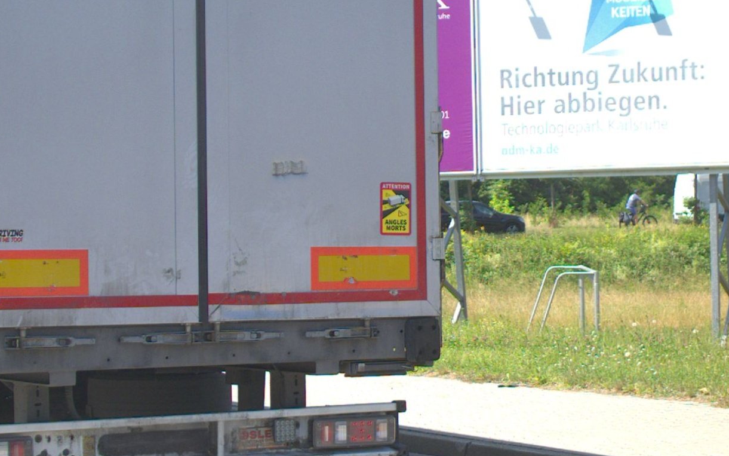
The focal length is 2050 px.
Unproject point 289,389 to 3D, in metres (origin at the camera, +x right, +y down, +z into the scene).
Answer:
(-0.37, 0.79, 10.05)

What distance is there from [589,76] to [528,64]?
111cm

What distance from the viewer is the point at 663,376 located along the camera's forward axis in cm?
1598

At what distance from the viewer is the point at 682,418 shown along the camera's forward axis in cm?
1426

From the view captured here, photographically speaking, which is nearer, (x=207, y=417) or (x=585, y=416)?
(x=207, y=417)

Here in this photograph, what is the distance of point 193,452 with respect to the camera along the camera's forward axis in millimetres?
9154

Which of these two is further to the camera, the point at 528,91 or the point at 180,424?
the point at 528,91

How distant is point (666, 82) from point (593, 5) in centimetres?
183

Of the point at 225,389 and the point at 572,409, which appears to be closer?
the point at 225,389

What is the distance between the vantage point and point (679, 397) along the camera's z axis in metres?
15.4

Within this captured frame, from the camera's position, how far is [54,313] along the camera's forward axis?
27.6ft

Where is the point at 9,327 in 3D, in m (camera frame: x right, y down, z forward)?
(-1.47, 0.41, 8.42)

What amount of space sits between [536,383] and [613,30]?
61.6 feet

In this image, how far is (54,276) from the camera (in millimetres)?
8411

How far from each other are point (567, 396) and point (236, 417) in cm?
617

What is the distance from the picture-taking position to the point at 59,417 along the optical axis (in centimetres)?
1245

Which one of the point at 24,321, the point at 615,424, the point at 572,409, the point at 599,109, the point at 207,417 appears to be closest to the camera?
the point at 24,321

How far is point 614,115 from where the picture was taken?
115ft

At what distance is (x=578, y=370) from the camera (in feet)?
55.9

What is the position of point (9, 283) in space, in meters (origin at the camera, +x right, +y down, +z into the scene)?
(-1.45, 0.23, 8.37)

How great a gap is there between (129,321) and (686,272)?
218 feet

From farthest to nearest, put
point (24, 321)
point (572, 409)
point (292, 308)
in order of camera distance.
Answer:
point (572, 409), point (292, 308), point (24, 321)

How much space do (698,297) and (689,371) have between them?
45.3 metres
